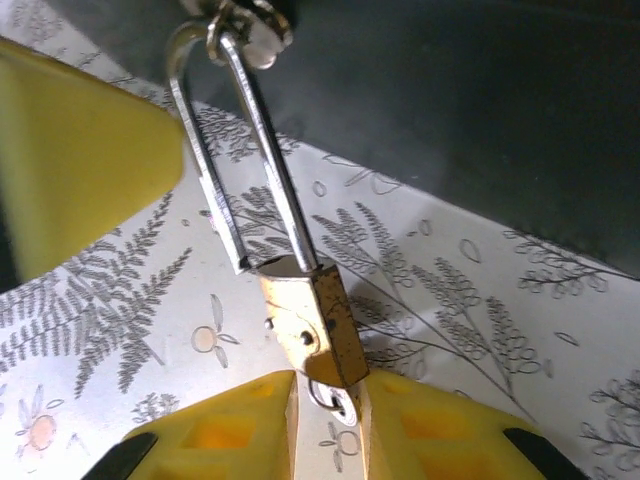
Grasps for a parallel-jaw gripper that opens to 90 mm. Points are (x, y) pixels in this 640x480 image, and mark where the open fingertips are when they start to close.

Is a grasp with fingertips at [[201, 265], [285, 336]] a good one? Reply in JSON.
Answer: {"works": false, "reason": "slips"}

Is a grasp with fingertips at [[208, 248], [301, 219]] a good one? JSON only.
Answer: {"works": true}

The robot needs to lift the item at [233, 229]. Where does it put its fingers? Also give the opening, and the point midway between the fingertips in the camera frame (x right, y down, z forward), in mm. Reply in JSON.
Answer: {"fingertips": [[213, 253], [296, 246]], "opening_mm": 27, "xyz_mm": [-20, 3, 115]}

